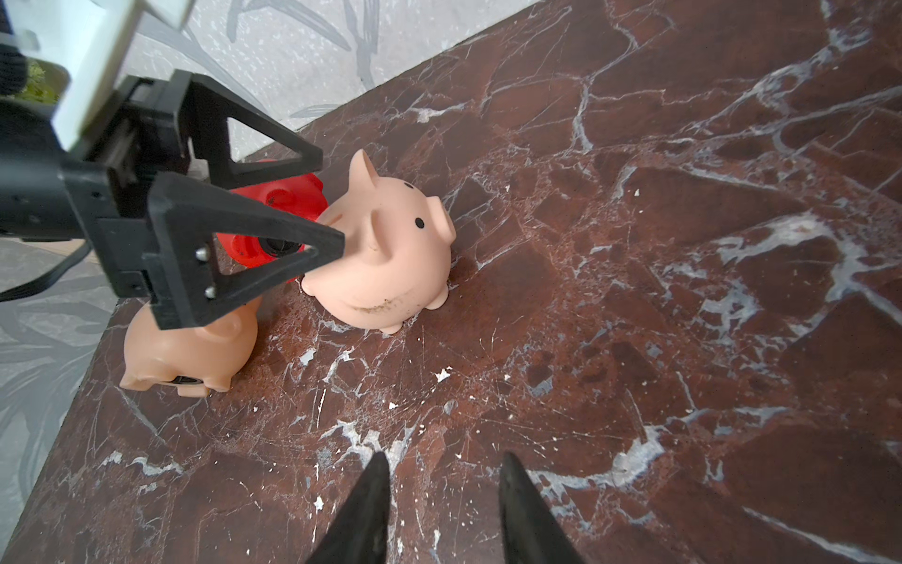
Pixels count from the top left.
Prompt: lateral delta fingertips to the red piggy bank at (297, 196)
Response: left 14.9 centimetres

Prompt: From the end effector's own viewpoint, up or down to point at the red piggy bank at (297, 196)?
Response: up

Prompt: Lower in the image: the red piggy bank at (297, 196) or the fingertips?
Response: the fingertips

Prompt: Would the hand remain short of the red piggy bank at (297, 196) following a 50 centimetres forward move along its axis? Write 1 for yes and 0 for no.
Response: 0

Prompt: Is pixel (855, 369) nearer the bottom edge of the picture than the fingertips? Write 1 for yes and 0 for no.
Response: 0

